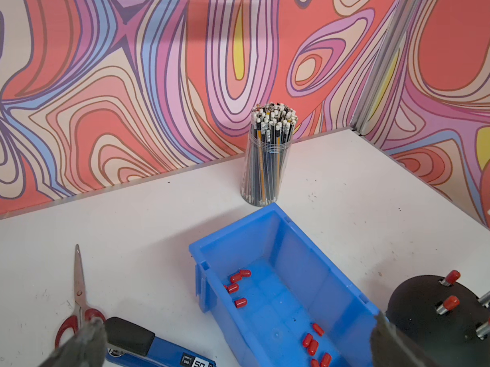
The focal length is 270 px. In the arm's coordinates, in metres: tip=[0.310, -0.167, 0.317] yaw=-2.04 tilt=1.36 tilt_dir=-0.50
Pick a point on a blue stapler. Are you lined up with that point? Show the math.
Blue stapler: at (165, 356)
Spot straight below the gripper: below the image
Offset right in the image: about -0.054 m
Offset up in the image: about 0.085 m
Image right, in the arm's axes = (cos(yaw), sin(yaw)) = (cos(-2.04), sin(-2.04)) = (-0.452, -0.892)
Image up, in the arm's axes = (-sin(yaw), cos(yaw)) = (0.892, -0.452)
Move = offset right * image right + offset up * image up = -0.054 * (-0.452, -0.892) + 0.085 * (0.892, -0.452) = (0.100, 0.010) m
Goal = tip + move = (0.310, -0.167) + (0.100, 0.010) = (0.410, -0.157) m
Length of the move = sqrt(0.100^2 + 0.010^2) = 0.100 m
Lined up (within 0.02 m)? 0.100 >= 0.02, so no
